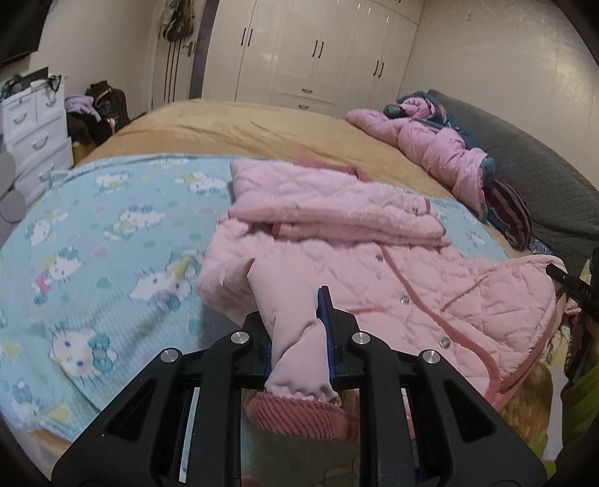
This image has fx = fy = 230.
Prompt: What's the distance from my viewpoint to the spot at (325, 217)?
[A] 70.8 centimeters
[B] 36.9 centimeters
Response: [B] 36.9 centimeters

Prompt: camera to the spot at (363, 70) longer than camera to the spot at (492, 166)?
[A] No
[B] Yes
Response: [B] Yes

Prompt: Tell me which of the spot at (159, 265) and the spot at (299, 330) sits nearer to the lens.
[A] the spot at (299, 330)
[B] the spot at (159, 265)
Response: [A] the spot at (299, 330)

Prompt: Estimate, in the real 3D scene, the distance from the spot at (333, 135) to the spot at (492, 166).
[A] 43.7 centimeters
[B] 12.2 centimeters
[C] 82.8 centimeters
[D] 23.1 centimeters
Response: [C] 82.8 centimeters

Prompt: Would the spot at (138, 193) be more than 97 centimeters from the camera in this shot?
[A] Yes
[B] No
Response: [B] No

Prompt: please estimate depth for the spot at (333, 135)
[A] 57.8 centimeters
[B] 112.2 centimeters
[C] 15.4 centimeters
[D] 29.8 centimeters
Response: [B] 112.2 centimeters

